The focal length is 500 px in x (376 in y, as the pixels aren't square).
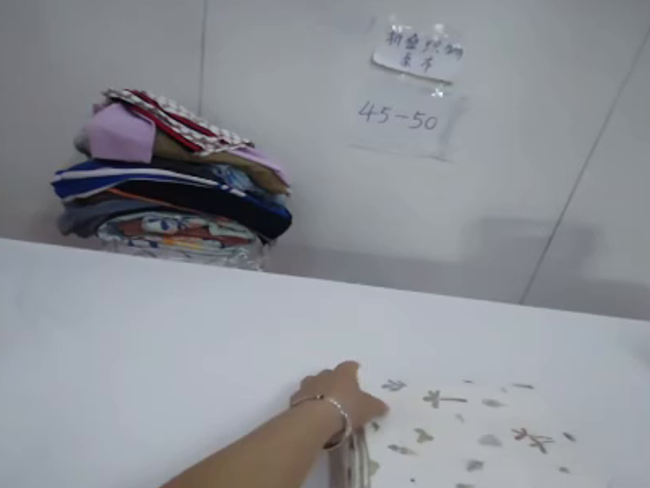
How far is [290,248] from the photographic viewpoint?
1.443 m

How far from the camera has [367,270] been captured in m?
1.535

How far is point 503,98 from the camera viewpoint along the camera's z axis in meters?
1.307

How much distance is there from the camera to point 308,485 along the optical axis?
1.307 ft

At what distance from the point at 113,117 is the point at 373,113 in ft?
1.958

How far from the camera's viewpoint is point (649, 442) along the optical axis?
48.9 centimetres

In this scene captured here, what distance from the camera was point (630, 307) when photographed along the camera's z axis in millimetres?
1644

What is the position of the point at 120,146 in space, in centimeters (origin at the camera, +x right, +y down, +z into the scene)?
(-38.7, -23.9, 100.8)

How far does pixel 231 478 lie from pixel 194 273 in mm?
565

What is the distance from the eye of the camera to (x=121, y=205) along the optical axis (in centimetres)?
102.0

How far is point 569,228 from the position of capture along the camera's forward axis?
1.491 meters

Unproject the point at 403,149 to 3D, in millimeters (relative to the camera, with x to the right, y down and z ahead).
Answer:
(206, -317, 1356)

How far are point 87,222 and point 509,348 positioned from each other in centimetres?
85.9

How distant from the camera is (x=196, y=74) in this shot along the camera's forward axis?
121.8cm

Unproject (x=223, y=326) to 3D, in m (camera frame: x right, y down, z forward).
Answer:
(-0.129, 0.141, 0.634)
